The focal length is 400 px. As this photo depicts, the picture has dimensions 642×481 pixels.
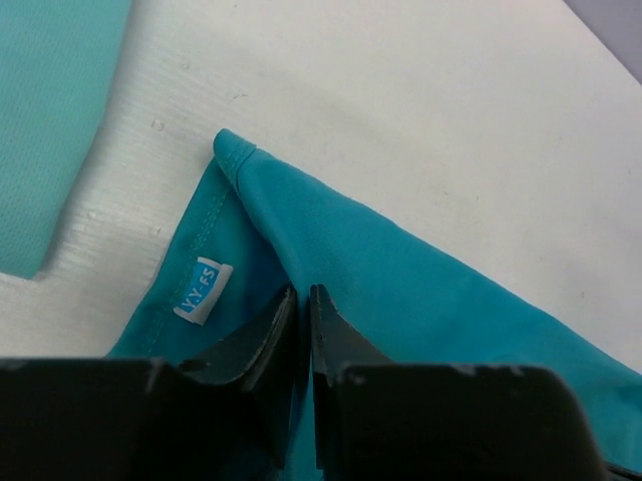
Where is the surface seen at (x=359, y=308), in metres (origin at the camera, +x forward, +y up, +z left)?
(0.189, -0.030, -0.019)

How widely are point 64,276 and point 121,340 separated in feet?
0.102

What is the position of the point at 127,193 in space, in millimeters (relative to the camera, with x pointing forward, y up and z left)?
(154, 20, 75)

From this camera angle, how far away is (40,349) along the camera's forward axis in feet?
0.449

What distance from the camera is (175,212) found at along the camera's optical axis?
162mm

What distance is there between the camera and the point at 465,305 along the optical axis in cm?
22.0

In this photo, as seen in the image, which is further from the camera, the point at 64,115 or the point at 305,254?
the point at 305,254

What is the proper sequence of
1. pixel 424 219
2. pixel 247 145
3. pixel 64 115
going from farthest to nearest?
pixel 424 219 > pixel 247 145 > pixel 64 115

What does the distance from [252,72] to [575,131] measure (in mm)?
260

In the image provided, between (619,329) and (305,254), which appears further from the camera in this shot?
(619,329)

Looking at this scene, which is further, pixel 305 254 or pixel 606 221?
pixel 606 221

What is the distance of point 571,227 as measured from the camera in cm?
29.0

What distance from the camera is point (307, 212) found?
17.7 centimetres

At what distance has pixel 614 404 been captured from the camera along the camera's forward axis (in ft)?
0.961

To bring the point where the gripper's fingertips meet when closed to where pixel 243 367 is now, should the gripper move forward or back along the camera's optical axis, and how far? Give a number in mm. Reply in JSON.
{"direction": "back", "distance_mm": 78}

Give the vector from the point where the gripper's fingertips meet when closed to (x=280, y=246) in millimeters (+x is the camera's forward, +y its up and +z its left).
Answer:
(17, 17, 11)

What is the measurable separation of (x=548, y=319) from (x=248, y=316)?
19.3cm

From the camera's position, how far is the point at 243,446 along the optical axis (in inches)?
2.39

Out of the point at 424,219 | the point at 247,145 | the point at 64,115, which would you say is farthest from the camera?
the point at 424,219

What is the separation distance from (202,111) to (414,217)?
12.4 centimetres

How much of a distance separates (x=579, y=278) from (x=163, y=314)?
0.288m

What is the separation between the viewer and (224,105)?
0.175 m

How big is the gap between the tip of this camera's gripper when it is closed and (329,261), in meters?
0.034

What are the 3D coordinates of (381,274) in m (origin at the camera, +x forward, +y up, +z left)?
(0.196, -0.014, -0.031)

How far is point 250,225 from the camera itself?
172mm

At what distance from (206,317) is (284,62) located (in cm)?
12.6

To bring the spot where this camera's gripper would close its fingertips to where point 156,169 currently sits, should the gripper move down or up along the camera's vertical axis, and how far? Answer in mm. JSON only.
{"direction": "up", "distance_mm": 48}
